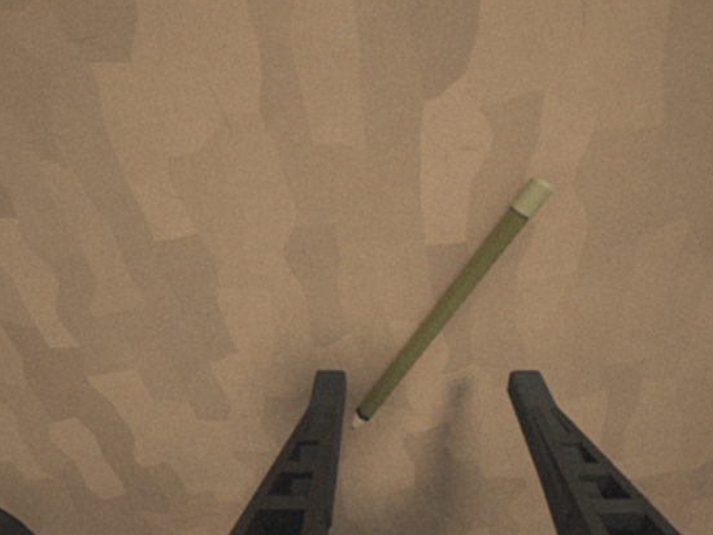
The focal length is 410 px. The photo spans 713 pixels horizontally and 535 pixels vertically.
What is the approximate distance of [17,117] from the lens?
11.8 centimetres

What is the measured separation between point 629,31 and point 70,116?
5.84 inches

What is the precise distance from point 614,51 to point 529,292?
0.230 ft

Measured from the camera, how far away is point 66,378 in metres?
0.16

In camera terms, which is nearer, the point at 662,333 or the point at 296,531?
the point at 296,531

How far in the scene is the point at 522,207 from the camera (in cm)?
11.2

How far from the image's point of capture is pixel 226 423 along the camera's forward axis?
16.6 cm

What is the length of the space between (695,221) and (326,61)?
11.5 centimetres

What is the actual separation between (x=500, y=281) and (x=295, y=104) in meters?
0.08

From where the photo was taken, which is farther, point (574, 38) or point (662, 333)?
point (662, 333)

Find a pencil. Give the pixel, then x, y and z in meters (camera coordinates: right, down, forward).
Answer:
(456, 294), at (0.031, 0.008, 0.126)

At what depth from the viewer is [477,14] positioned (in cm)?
9.9

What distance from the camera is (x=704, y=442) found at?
0.15 meters

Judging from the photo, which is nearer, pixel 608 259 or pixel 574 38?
pixel 574 38

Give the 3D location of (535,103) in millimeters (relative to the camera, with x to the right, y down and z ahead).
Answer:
(48, -43, 106)

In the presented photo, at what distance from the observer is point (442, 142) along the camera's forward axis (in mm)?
112

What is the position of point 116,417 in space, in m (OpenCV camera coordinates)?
(-0.096, 0.060, 0.169)

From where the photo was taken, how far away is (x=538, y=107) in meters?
0.11
